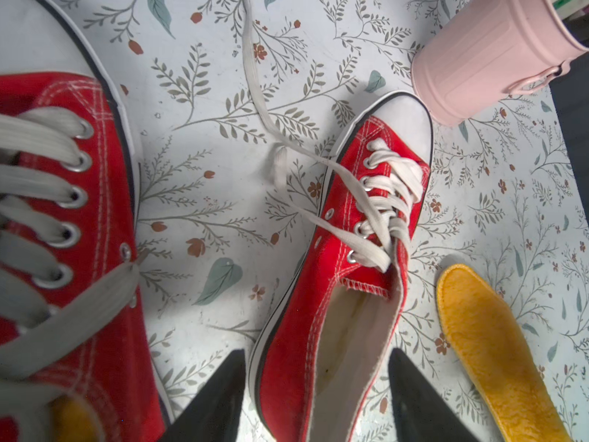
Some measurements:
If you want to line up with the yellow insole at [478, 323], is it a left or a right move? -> right
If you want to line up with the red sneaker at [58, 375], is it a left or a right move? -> left
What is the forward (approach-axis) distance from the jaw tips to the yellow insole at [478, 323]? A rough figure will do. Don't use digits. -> eleven centimetres
